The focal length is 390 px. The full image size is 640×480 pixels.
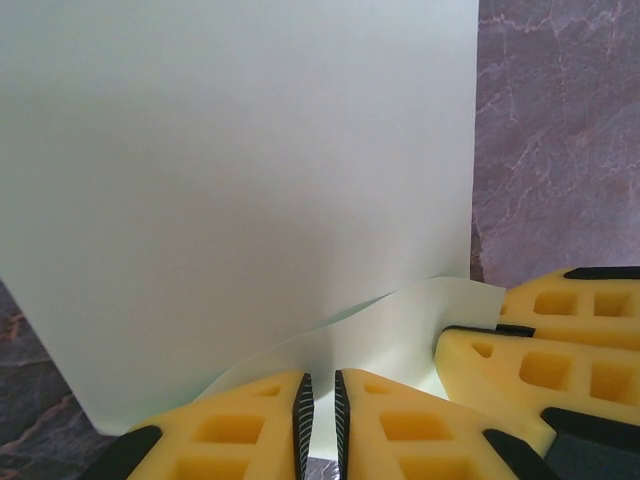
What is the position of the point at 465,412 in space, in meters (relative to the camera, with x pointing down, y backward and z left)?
(0.030, -0.068, -0.026)

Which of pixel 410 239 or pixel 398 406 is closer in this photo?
pixel 398 406

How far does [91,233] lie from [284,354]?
46 mm

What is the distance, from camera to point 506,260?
123mm

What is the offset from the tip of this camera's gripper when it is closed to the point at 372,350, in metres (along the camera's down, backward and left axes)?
(-0.007, -0.007, -0.013)

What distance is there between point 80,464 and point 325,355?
0.052m

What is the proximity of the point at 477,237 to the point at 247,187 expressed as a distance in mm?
71

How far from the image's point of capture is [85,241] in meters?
0.061

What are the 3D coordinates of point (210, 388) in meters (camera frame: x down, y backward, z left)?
(0.030, -0.080, 0.021)

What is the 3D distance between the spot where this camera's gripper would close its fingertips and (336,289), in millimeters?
24

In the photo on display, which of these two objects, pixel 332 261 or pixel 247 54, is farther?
pixel 332 261

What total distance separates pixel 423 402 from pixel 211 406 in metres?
0.039

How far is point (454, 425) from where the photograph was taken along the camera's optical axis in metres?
0.065

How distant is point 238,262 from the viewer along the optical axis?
75 mm

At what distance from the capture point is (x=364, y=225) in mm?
89

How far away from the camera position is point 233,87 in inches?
2.60

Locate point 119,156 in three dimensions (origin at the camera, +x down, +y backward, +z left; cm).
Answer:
(-1.3, -6.0, 3.0)

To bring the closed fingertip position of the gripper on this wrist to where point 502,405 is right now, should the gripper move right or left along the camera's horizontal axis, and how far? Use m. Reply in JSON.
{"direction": "right", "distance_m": 0.039}

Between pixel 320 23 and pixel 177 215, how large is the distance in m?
0.043

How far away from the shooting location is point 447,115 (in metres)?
0.093

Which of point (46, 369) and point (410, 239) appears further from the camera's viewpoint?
point (410, 239)

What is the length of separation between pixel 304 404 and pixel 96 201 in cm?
5.6

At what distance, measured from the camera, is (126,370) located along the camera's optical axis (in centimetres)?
7.0

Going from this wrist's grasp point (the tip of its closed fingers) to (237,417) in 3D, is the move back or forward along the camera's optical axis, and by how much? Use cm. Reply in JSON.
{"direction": "back", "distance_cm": 2.3}

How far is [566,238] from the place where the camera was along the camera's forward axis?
0.455 ft
